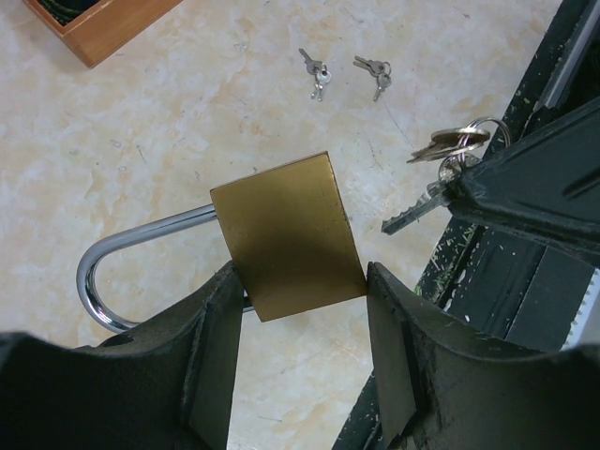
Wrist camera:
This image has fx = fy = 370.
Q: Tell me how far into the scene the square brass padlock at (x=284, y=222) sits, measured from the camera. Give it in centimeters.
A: Depth: 13.1 cm.
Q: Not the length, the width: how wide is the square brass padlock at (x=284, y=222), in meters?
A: I'd say 0.044 m.
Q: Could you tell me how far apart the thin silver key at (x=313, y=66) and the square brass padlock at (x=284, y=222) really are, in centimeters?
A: Approximately 28.5 cm.
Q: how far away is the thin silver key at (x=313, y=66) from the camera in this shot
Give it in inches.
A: 14.4 in, roughly.
